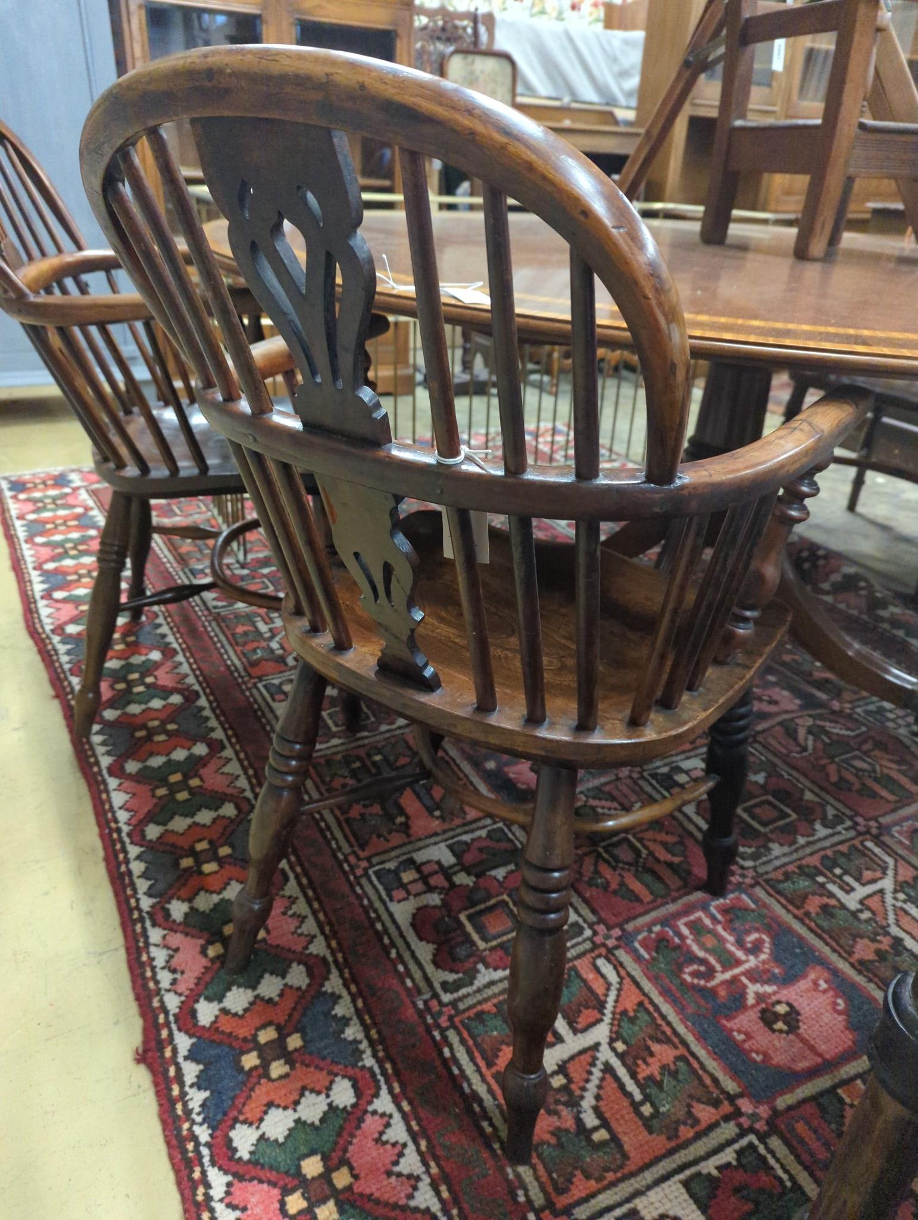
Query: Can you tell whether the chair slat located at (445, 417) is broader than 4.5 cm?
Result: no
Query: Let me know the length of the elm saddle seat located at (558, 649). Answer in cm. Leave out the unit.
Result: 52.5
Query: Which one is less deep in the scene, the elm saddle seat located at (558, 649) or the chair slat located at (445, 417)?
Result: chair slat
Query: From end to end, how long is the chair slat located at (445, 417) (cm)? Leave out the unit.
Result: 42.9
